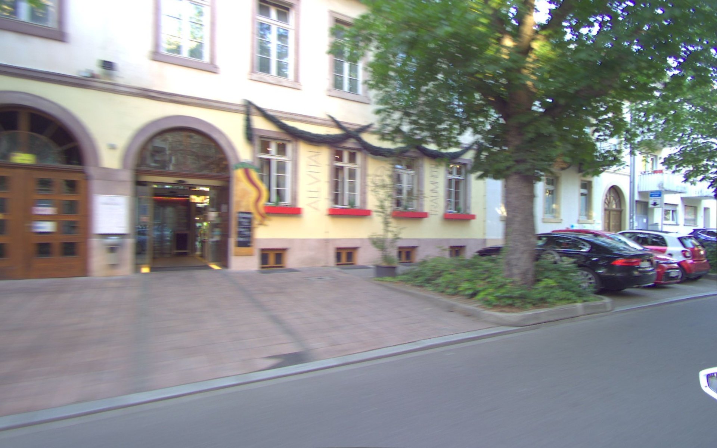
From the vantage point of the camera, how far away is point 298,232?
433 inches

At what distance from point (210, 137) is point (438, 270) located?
6.82m

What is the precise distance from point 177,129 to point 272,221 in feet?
11.0

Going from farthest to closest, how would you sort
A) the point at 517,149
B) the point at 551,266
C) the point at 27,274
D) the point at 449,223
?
the point at 449,223, the point at 27,274, the point at 551,266, the point at 517,149

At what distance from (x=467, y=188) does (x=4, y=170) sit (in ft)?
44.5

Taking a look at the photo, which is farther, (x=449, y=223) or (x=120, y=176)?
(x=449, y=223)

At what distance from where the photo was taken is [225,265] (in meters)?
10.5

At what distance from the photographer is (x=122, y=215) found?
8.72 meters

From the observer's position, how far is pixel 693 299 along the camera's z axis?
8511 mm

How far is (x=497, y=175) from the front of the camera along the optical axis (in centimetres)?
697

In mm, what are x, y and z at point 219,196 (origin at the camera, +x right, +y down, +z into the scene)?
(-4264, -873, 11086)

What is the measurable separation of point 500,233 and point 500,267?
0.67m

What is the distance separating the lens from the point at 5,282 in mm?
7418

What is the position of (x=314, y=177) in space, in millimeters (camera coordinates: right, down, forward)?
(-1429, -1454, 11214)

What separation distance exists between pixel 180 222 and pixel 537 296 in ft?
48.6

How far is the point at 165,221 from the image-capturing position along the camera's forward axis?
16.1 m

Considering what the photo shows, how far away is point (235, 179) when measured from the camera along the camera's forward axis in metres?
10.0

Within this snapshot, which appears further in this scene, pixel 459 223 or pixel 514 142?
pixel 459 223

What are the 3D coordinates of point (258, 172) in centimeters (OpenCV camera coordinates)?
(-299, -153, 1074)

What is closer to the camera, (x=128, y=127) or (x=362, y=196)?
(x=128, y=127)

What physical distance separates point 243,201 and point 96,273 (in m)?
3.69

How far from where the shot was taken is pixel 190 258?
12.8 metres

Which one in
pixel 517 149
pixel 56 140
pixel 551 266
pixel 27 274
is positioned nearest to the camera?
pixel 517 149
